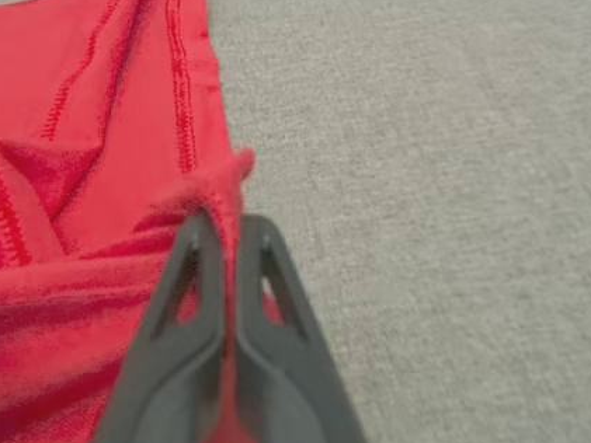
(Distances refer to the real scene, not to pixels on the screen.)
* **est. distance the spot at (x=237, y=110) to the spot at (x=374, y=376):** 0.108 m
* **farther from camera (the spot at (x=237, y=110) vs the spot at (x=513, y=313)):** the spot at (x=237, y=110)
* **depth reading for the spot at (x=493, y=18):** 0.258 m
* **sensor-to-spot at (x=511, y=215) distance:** 0.185 m
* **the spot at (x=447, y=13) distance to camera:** 0.265 m
